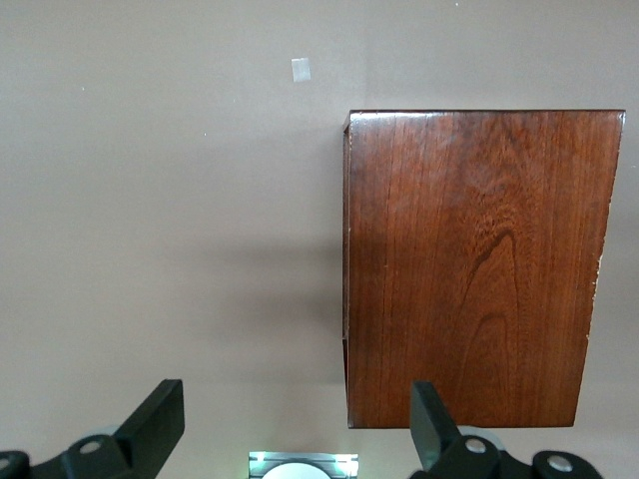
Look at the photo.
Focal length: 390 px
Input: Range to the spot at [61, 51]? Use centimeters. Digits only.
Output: 54.1
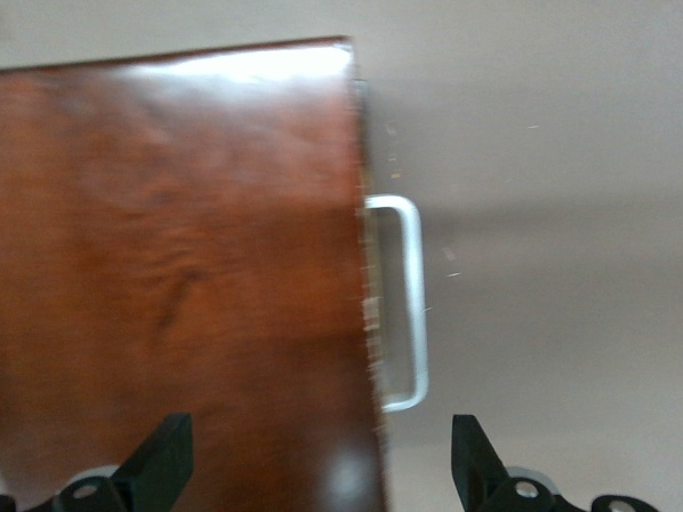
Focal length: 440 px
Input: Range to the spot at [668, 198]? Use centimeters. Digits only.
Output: 44.4
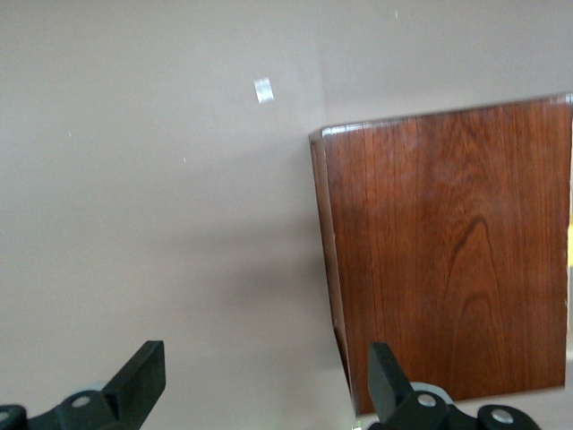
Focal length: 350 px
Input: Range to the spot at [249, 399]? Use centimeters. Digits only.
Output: 64.5
